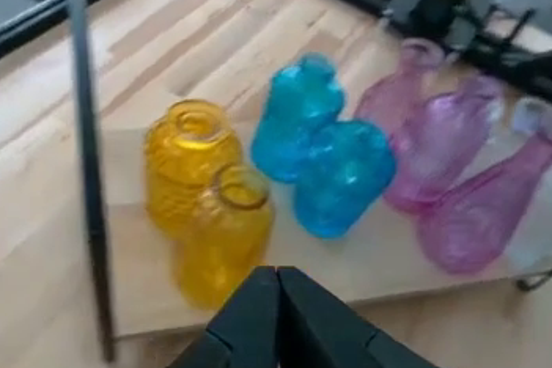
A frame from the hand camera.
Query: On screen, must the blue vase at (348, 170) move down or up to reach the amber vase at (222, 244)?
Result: down
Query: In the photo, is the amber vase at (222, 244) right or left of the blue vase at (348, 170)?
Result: left
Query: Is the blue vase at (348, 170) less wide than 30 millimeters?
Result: No.
